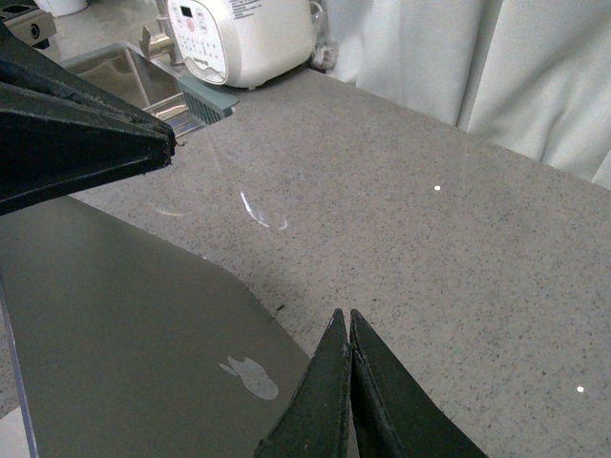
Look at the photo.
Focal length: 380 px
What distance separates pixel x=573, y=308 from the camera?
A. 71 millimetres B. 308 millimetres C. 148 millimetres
B
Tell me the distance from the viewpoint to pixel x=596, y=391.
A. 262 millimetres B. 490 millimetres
A
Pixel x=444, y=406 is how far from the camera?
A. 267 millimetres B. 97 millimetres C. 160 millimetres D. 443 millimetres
A
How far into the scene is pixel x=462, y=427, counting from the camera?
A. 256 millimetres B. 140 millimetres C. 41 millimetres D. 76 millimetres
A
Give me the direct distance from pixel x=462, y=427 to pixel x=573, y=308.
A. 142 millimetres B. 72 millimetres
A
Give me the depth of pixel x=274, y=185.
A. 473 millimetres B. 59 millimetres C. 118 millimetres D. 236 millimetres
A
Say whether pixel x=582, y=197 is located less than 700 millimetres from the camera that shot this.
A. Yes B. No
A
